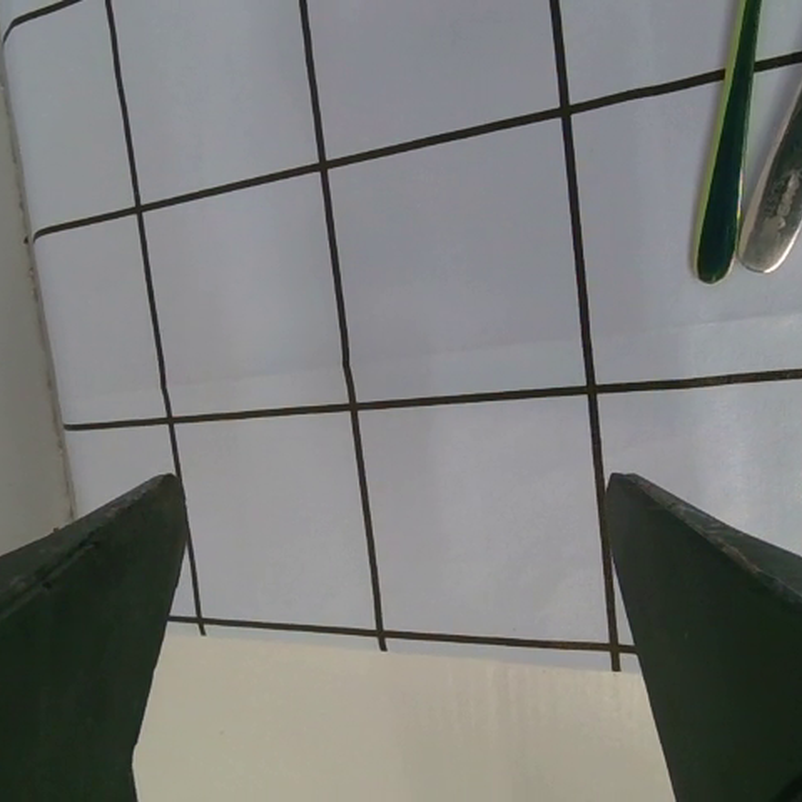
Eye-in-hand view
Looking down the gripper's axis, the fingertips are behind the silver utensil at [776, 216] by 81 millimeters.
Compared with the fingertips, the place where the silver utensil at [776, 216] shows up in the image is higher.
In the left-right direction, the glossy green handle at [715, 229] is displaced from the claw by 89 millimeters to the right.
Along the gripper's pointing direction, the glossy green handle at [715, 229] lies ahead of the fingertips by 83 millimeters.
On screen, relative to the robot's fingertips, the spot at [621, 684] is lower.
